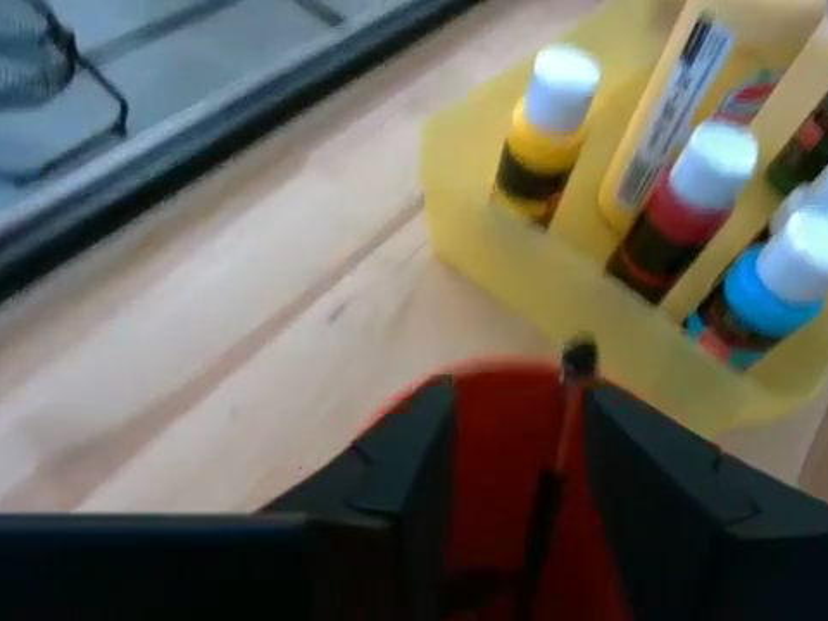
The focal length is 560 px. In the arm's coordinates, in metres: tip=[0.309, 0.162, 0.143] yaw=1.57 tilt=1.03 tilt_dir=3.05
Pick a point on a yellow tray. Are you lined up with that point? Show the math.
Yellow tray: at (485, 259)
Going straight down, the gripper lands at: (493, 474)
Offset right in the image ≈ 0.009 m
Offset up in the image ≈ 0.126 m
Image right, in the arm's axes = (cos(yaw), sin(yaw)) = (cos(1.57), sin(1.57)) = (0.001, 1.000)
Image up, in the arm's axes = (-sin(yaw), cos(yaw)) = (-1.000, 0.001)
Move = offset right * image right + offset up * image up = 0.009 * (0.001, 1.000) + 0.126 * (-1.000, 0.001) = (-0.126, 0.009) m
Goal = tip + move = (0.309, 0.162) + (-0.126, 0.009) = (0.183, 0.171) m
Length of the move = sqrt((-0.126)^2 + 0.009^2) = 0.126 m
Lined up (within 0.02 m)? 0.126 >= 0.02, so no
